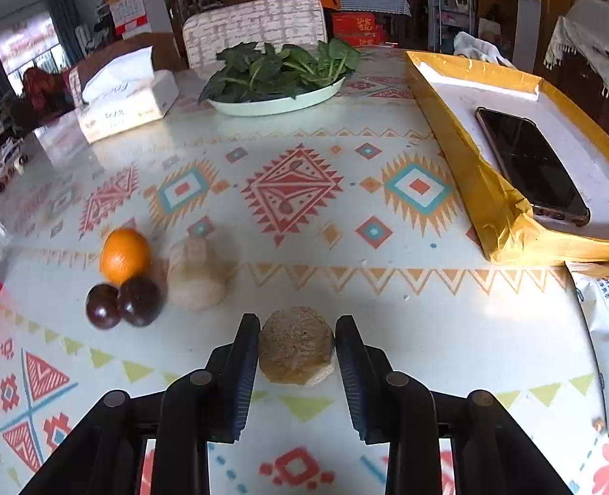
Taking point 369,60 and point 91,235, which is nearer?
point 91,235

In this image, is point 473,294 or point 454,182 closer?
point 473,294

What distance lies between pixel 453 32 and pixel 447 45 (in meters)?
0.206

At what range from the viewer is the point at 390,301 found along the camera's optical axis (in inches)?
5.63

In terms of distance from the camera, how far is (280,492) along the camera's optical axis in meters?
0.089

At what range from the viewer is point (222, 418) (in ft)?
0.209

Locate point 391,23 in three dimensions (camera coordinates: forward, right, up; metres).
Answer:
(2.138, 0.876, 2.179)

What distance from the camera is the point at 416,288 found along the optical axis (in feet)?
0.477

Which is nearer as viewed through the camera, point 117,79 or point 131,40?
point 117,79

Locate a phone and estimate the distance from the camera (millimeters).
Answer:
(531, 166), 182 millimeters

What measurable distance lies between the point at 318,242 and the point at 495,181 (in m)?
0.110

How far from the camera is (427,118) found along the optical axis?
25.0cm

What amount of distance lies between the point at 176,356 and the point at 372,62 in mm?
480

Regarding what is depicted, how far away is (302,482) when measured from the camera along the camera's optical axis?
0.301 ft

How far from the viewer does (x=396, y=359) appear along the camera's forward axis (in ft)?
0.405

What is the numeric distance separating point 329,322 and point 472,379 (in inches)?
3.04

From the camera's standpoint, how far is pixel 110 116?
311 mm

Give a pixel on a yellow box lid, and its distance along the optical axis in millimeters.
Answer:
(479, 184), 149 millimeters

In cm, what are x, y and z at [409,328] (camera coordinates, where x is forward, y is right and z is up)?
(13.2, 5.1, -3.9)

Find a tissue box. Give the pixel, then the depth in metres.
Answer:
(124, 102), 0.302 metres

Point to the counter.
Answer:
(299,147)
